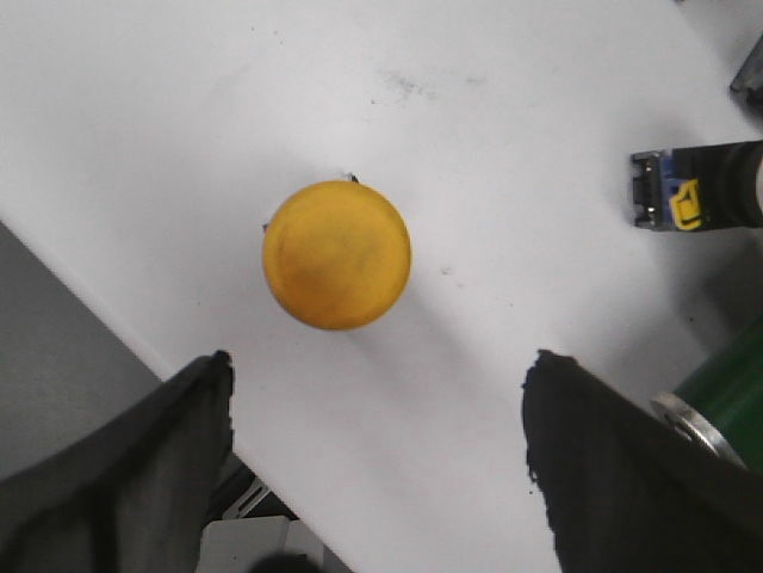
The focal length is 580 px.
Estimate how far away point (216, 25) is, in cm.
20.9
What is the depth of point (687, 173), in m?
0.203
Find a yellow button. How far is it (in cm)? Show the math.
Position in the image: (337, 244)
Edges: (336, 180), (336, 328)
Apparent size = 328 - 180 = 148 px
Actual size ≈ 3.8 cm
Distance = focal length · actual size / apparent size = 580 · 3.8 / 148 = 14.9 cm
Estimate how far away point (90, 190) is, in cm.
20.9
